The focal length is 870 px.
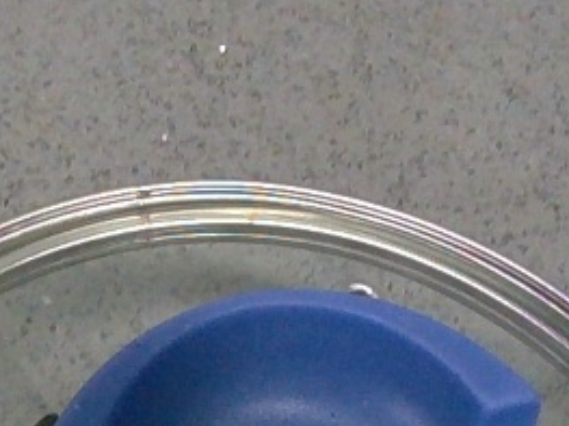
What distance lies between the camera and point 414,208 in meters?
0.256

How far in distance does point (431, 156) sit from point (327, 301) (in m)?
0.185

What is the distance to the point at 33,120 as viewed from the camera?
0.253 metres

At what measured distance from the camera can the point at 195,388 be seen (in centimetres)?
9.0

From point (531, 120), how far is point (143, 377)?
0.762 ft

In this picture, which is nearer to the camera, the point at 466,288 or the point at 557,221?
the point at 466,288

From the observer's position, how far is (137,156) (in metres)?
0.250

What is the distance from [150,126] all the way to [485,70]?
121 millimetres

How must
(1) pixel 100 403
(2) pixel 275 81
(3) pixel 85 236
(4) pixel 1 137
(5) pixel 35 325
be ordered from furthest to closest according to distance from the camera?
(2) pixel 275 81 → (4) pixel 1 137 → (5) pixel 35 325 → (3) pixel 85 236 → (1) pixel 100 403

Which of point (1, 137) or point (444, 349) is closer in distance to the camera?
point (444, 349)

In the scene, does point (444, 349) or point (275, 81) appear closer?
point (444, 349)

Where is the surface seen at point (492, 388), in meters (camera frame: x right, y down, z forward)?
(0.022, 0.018, 0.090)

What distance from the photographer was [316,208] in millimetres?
164

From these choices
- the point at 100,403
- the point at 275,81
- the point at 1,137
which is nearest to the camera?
the point at 100,403

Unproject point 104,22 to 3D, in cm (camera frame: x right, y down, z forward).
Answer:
(-5.9, -6.2, 28.7)

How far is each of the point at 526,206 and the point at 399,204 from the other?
41 mm

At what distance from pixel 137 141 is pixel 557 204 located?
128 mm

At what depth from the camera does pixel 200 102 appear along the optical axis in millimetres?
270

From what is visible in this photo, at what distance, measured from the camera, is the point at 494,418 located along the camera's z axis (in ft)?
0.291

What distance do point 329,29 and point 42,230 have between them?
176 mm

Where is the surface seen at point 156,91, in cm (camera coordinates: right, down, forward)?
(-4.0, -3.7, 26.9)

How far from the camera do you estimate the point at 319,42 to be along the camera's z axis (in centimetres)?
30.0

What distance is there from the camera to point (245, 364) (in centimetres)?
9.2
